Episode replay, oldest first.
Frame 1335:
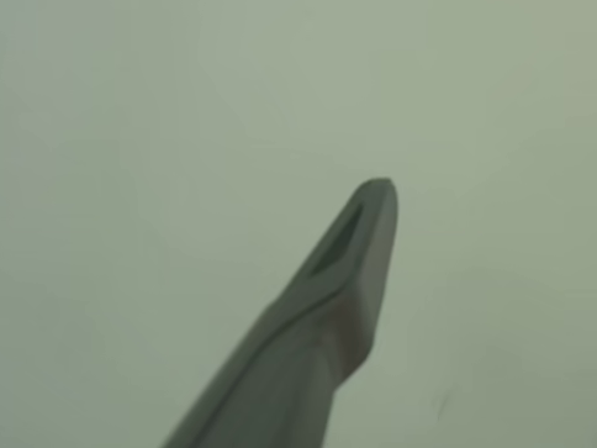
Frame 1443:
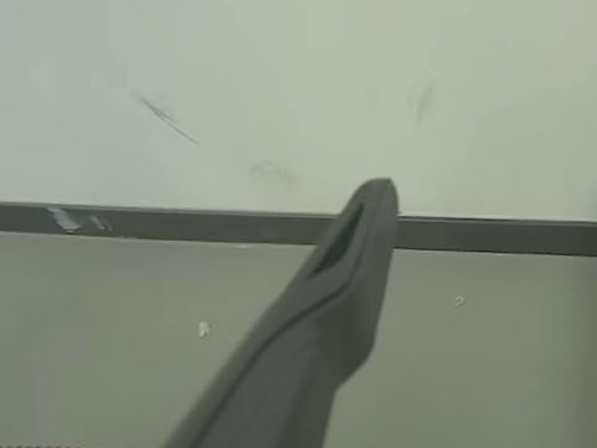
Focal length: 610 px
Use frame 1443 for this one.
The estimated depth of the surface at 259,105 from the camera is 56 cm.
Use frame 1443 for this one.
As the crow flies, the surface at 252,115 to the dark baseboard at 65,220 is 32 cm.
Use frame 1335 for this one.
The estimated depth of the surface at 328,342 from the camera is 8 cm.
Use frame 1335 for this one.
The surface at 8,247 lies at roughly 77 cm from the camera.
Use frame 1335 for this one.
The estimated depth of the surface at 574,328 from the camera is 53 cm.
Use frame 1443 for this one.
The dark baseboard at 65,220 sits 79 cm from the camera.
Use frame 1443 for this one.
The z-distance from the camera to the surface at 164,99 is 59 cm.
